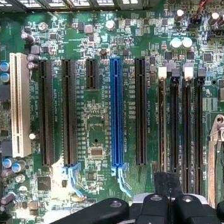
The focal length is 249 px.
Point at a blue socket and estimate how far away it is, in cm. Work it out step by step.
Pixel: (115, 112)
Opposite edges: (116, 57), (117, 167)
Span in the image = sqrt((117 - 116)^2 + (167 - 57)^2) = 110 px
Actual span ≈ 9.1 cm
Distance from the camera = focal length * actual span / span in the image = 249 * 9.1 / 110 = 20.6 cm
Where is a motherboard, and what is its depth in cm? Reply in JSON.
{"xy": [96, 31], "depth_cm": 21.3}
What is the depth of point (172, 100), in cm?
21.0
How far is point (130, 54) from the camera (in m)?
0.213
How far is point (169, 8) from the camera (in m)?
0.211
